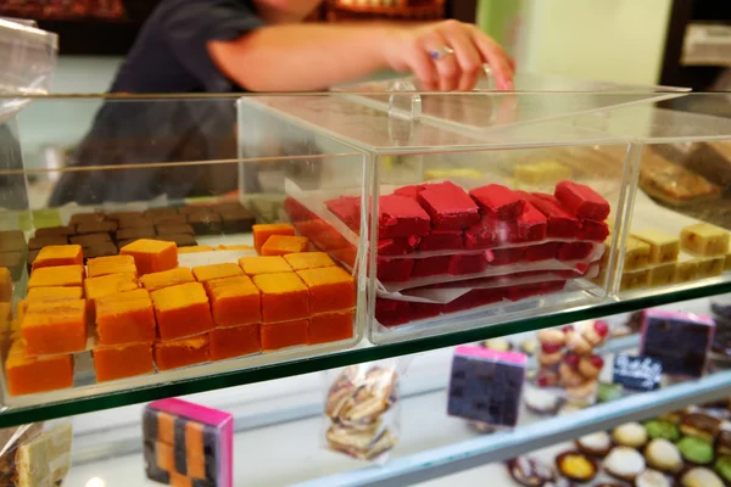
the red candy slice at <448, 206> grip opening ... 3.4 cm
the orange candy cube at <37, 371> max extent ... 2.8 cm
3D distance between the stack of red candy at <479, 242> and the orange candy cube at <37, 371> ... 21.8 cm
